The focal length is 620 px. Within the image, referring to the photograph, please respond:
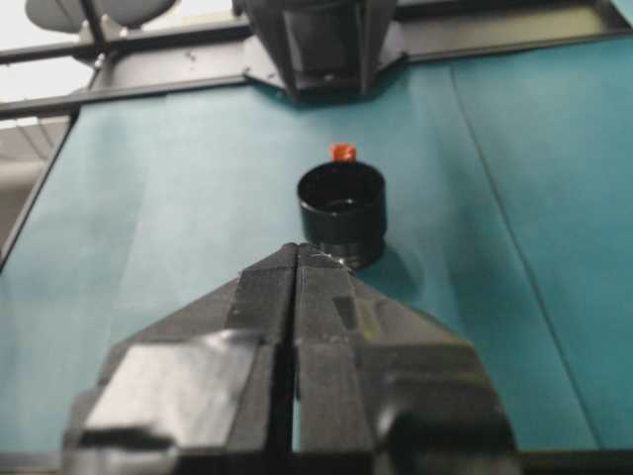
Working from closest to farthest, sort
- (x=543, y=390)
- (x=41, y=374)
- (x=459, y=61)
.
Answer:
1. (x=543, y=390)
2. (x=41, y=374)
3. (x=459, y=61)

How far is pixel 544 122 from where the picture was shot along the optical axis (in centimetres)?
66.7

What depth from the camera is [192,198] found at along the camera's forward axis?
629 mm

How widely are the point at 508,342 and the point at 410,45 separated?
54.4cm

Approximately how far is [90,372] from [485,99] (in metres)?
0.520

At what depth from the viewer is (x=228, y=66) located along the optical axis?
866mm

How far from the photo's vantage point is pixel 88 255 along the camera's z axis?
1.892 feet

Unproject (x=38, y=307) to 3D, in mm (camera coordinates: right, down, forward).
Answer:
(-251, 35, 530)

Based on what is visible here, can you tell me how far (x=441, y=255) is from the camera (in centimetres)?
52.4

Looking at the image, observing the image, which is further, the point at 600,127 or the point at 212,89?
the point at 212,89

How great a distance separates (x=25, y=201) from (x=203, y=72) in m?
0.300

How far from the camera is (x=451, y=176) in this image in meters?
0.609

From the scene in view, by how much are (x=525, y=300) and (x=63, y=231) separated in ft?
1.445

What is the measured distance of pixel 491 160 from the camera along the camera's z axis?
2.043 feet

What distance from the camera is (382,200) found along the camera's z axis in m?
0.486

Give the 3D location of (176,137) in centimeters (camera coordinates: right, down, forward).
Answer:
(-18.0, -15.3, 72.9)

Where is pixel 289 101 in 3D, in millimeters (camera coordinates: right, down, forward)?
(-50, -204, 766)

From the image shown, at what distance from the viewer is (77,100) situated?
82.2 centimetres

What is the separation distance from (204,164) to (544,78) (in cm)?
41.7

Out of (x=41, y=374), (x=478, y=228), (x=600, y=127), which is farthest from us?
(x=600, y=127)

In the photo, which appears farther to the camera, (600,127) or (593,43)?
(593,43)

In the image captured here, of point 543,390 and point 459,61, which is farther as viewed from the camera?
point 459,61

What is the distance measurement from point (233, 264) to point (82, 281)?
137mm
